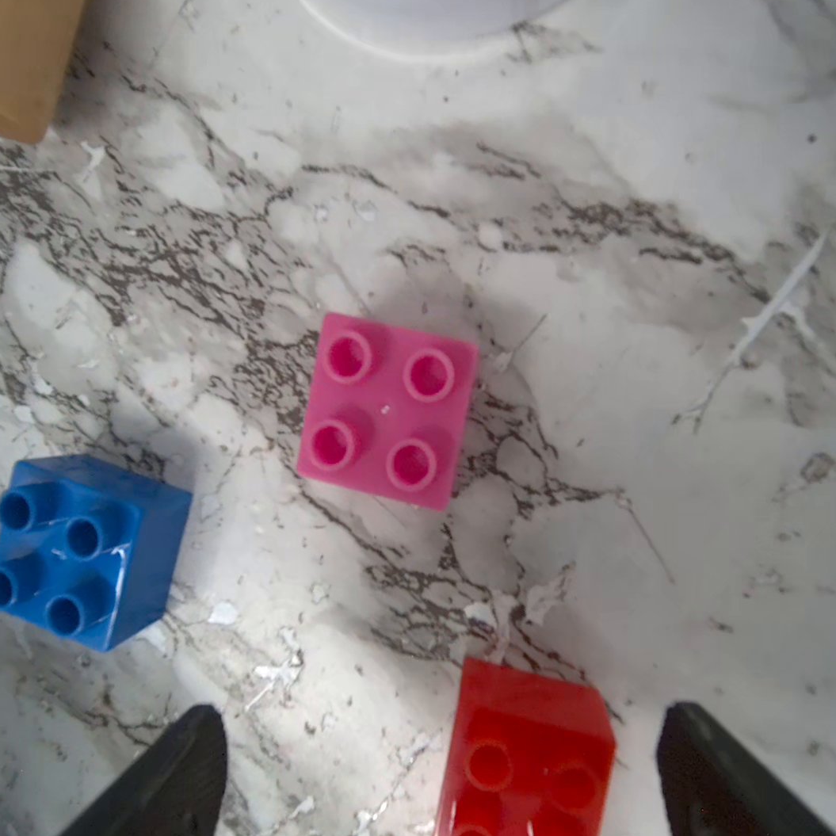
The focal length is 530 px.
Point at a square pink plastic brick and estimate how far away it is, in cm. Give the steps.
Pixel: (390, 391)
Opposite edges: (309, 394), (463, 428)
Apparent span = √((463 − 309)² + (428 − 394)²) = 158 px
True span ≈ 3.1 cm
Depth = focal length × true span ÷ apparent span = 530 × 3.1 ÷ 158 = 10.4 cm
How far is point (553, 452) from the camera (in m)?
0.121
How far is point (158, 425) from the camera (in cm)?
13.2
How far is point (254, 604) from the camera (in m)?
0.131
